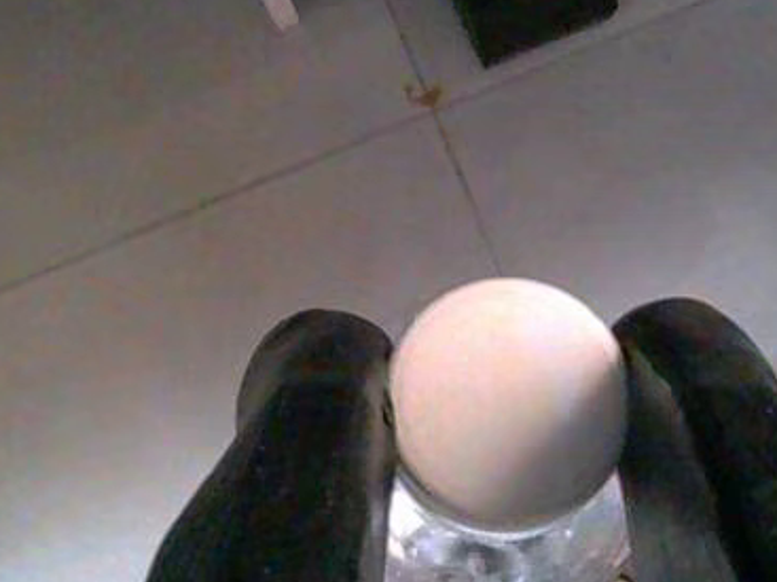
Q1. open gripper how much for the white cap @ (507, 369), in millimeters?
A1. 24 millimeters.

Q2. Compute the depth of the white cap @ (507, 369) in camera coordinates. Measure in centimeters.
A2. 9.2 centimeters.

